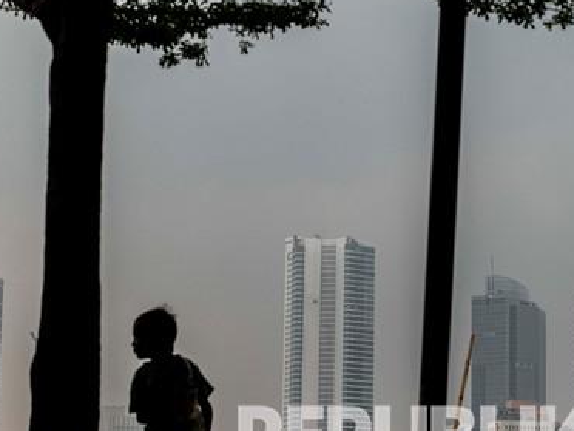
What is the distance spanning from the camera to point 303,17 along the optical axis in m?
11.8

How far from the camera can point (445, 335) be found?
5.29 m

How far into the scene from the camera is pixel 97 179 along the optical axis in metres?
7.79

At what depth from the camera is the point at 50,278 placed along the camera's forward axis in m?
7.61

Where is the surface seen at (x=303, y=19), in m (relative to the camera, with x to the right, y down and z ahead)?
(0.12, -1.43, 11.84)

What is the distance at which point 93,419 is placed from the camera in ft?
25.3

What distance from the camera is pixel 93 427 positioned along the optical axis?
7.71m

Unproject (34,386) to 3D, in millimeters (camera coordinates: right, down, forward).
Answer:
(-1200, 815, 7656)

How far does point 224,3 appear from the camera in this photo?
11.9 m

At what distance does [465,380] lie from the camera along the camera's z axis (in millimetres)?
8115

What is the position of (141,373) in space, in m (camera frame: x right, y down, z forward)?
(-0.60, 0.65, 6.65)

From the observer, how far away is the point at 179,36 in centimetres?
1210
